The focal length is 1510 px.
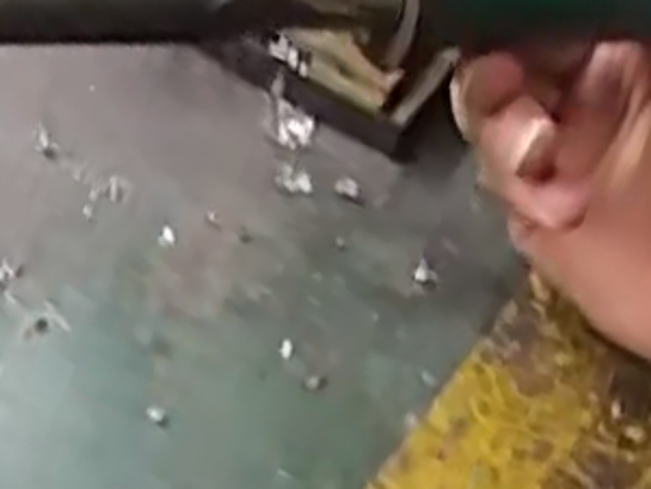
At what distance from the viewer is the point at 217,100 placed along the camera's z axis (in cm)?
46.1

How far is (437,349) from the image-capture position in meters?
0.43

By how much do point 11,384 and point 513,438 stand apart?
137 mm

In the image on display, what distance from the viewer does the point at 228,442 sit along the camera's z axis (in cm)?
40.4

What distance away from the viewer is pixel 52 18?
0.32m

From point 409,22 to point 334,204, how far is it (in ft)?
0.37

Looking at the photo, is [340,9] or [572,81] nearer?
[340,9]

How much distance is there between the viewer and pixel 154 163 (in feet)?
1.47

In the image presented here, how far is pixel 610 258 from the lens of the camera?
392 millimetres

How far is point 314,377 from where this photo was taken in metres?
0.42

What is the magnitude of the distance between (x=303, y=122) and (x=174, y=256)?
2.45 inches

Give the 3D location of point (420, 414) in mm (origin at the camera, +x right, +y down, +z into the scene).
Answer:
(26, 46, 416)

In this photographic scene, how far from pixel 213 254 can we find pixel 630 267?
119mm

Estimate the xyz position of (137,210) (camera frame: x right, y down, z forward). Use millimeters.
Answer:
(-55, -10, 440)

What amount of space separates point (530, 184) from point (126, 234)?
5.03 inches

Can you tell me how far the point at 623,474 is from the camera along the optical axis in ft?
1.35

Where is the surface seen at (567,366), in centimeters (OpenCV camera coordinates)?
(6.7, 3.4, 42.9)

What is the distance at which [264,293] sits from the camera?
43.1 centimetres

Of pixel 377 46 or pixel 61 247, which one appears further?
pixel 61 247

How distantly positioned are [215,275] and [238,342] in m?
0.02
